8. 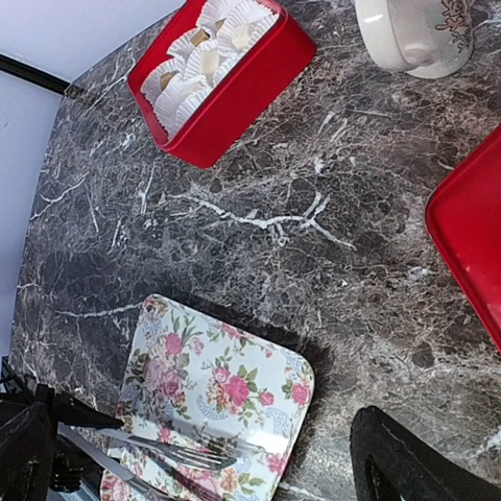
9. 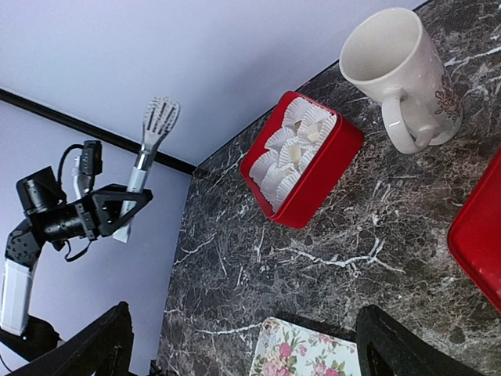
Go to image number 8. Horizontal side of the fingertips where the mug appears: right
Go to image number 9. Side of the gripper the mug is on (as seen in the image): right
